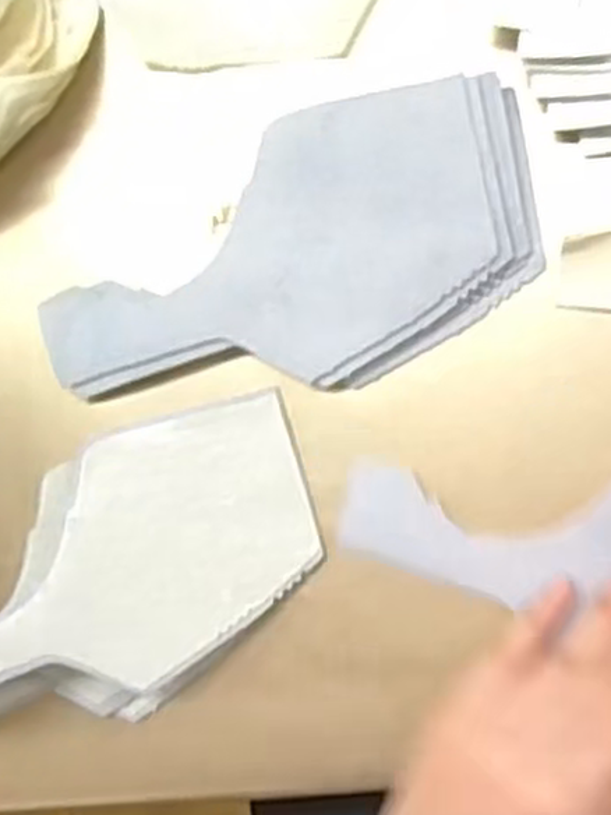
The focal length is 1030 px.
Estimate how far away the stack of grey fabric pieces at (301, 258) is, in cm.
38.5
